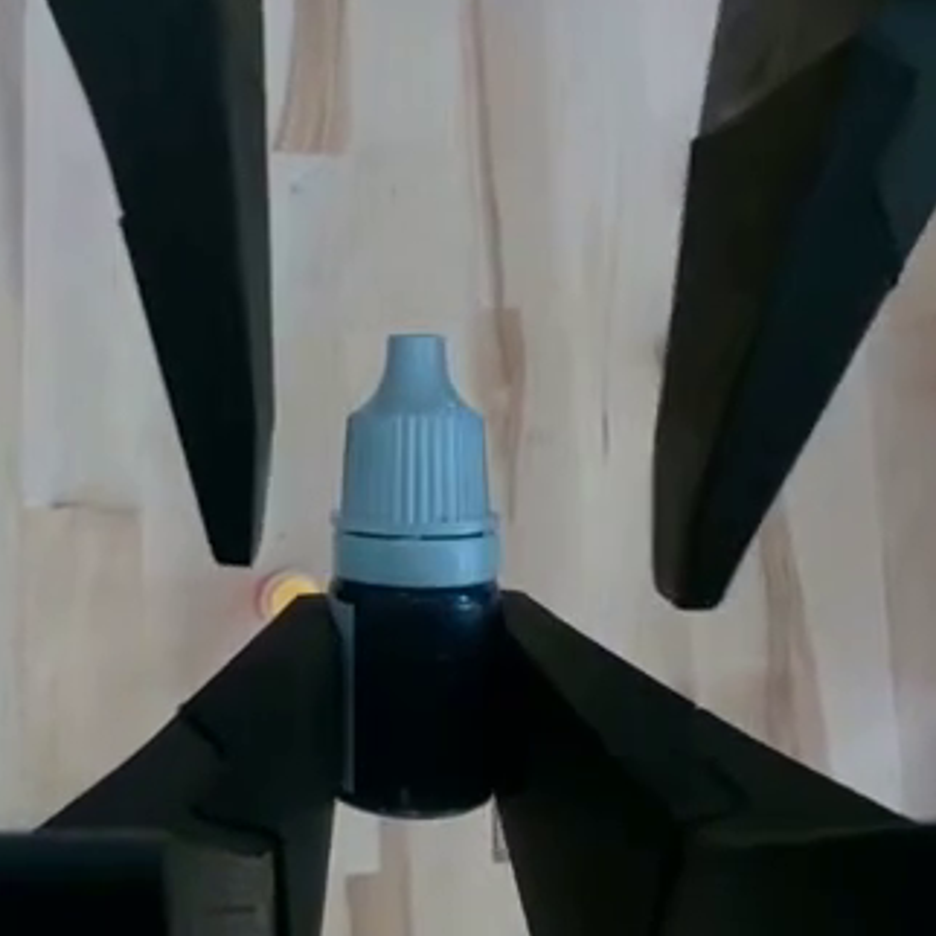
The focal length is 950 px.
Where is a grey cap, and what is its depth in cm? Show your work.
Pixel: (414, 475)
Edges: (417, 335), (417, 585)
Span in the image = 585 - 335 = 250 px
Physical span ≈ 2.6 cm
Depth = focal length × physical span / span in the image = 950 × 2.6 / 250 = 9.9 cm
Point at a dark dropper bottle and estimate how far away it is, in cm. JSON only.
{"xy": [414, 690], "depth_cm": 9.2}
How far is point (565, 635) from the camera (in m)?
0.092
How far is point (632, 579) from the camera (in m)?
0.382
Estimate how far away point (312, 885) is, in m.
0.080
